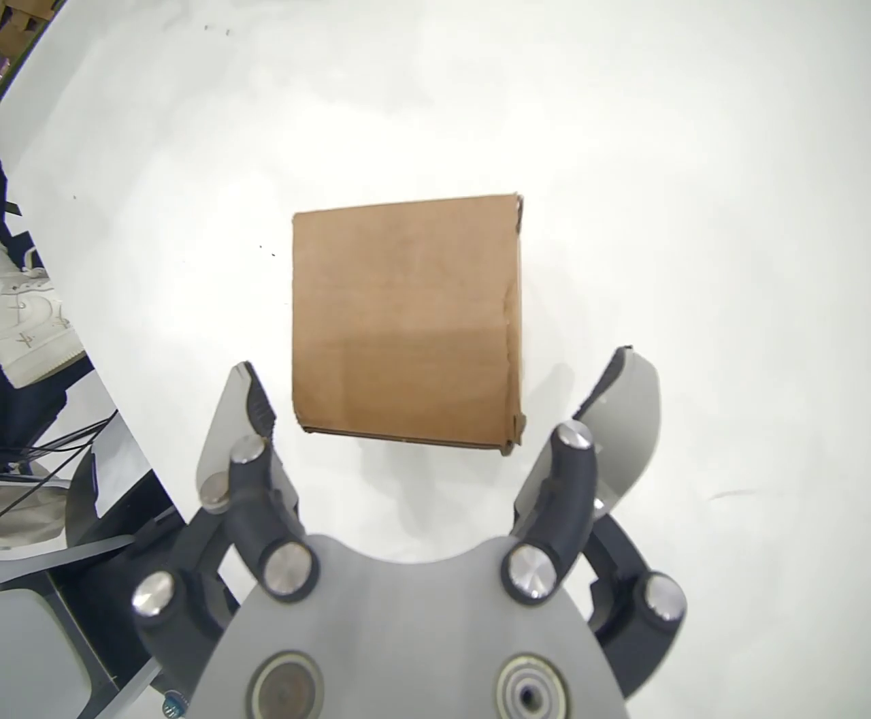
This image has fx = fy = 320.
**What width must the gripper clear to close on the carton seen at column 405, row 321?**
~8.0 cm

